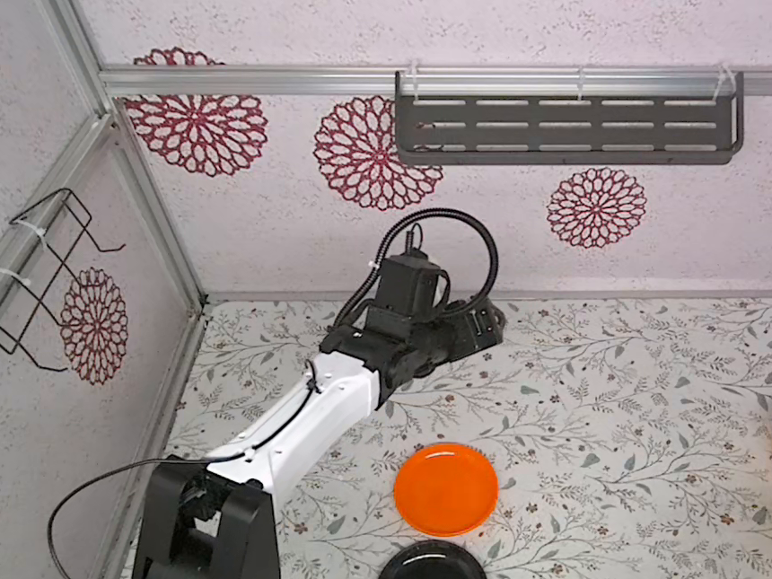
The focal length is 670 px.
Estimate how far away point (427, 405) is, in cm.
109.1
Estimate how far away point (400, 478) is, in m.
0.994
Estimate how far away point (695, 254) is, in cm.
123.7
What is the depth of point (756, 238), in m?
1.206
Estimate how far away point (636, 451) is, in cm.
103.6
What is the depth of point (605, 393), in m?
1.108
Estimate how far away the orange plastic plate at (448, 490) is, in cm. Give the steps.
Actual size ~ 15.0 cm
Edge pixels: (412, 454), (483, 525)
Apparent size = sqrt((483 - 412)**2 + (525 - 454)**2) = 100 px
Distance = focal length * actual size / apparent size = 670 * 15.0 / 100 = 100.5 cm
